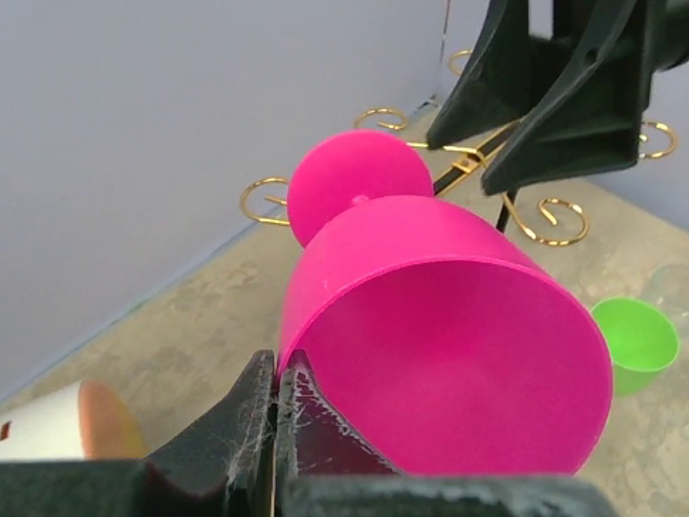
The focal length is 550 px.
1. Which is the far one, point [649, 509] or point [429, 343]?
Point [649, 509] is further.
2. Who's closer to the camera, point [77, 27] or point [306, 455]?
It's point [306, 455].
3. Which is at a greater distance from the camera, point [487, 452] or point [19, 274]?
The more distant is point [19, 274].
4. So how far away from us is point [95, 415] in this picture in centimeters?
The depth is 41 centimeters.
